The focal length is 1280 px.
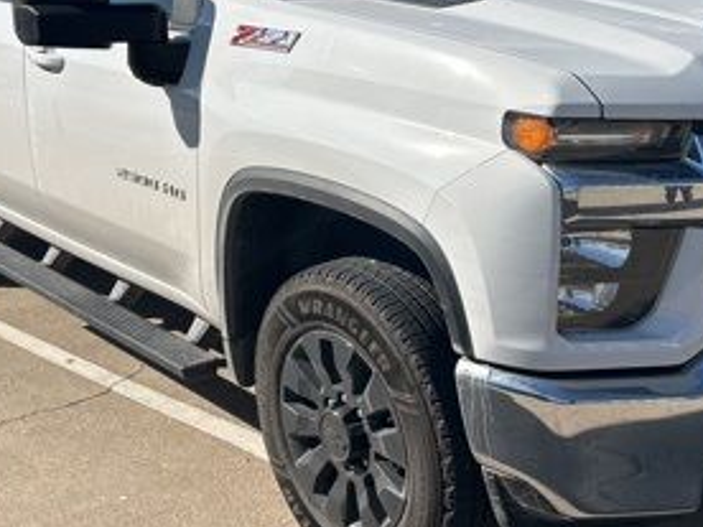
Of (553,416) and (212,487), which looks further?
(212,487)

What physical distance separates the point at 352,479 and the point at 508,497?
0.61m

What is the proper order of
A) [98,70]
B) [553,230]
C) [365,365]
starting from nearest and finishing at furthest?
[553,230] < [365,365] < [98,70]

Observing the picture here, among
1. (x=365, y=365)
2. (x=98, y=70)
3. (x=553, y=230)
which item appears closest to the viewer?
(x=553, y=230)

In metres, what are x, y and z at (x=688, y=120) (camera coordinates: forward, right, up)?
(2.60, 0.70, 0.29)

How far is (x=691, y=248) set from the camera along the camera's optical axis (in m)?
2.61

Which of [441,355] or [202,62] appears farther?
[202,62]

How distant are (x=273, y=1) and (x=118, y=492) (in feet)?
5.33

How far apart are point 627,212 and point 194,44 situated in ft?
4.90

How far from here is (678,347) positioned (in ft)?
8.63

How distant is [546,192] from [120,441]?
7.56 ft

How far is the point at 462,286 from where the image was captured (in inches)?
107

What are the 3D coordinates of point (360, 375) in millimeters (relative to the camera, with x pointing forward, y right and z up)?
(3199, 24, -278)

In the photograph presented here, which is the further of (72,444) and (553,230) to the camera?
(72,444)

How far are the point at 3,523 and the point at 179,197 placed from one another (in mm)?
1112

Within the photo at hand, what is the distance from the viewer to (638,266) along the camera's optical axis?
2619 mm

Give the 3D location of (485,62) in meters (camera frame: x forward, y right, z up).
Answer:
(2.71, 0.29, 0.43)

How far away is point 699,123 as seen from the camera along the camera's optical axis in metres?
2.62

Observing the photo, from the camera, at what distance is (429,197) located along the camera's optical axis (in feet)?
9.13

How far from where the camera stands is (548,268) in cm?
259

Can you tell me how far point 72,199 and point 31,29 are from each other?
1.10 meters

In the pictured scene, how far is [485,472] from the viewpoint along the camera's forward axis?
9.28ft

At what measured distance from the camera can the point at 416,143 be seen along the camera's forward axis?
2829 mm
